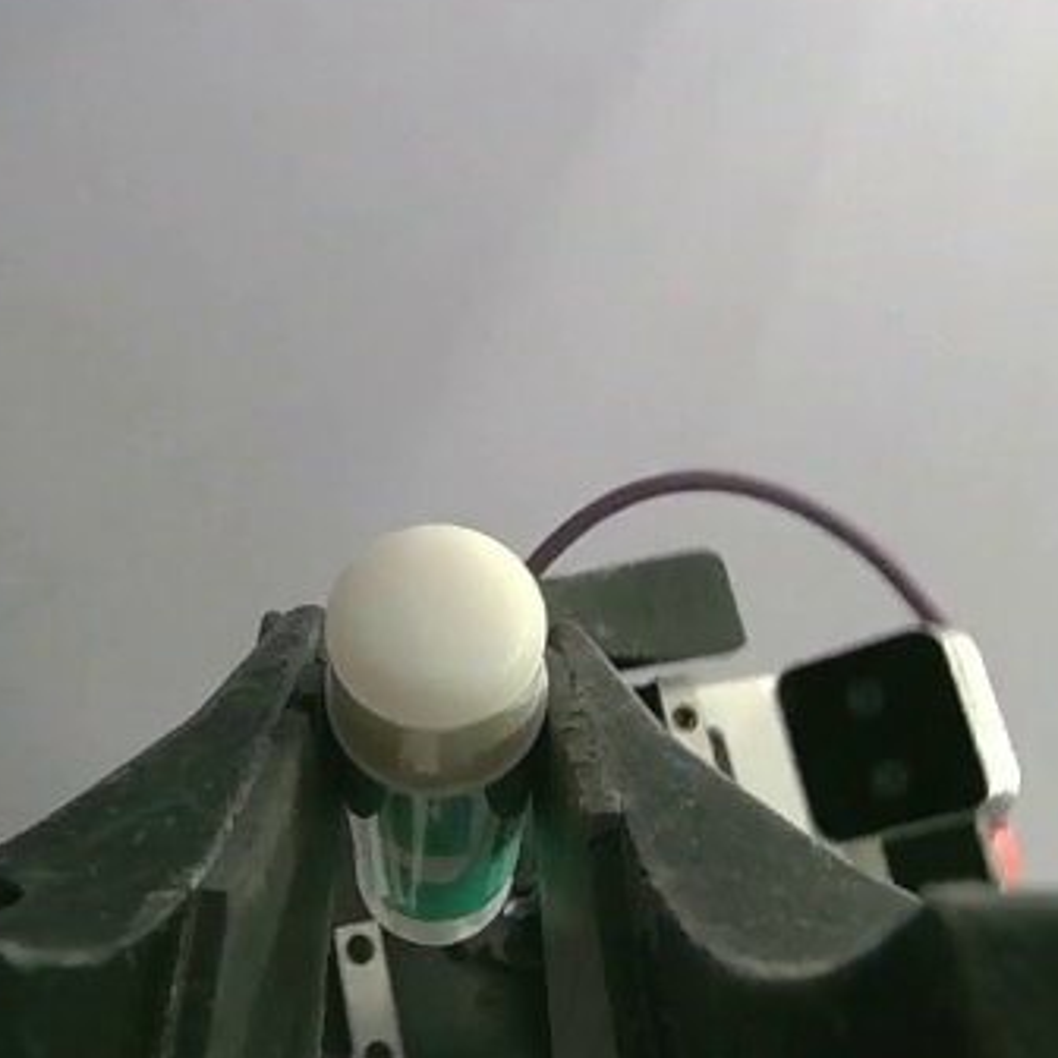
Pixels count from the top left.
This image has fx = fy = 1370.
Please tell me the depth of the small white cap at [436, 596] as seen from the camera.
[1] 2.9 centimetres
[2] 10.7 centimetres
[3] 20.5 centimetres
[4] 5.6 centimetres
[2]
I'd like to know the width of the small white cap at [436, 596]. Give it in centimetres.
1.7 centimetres
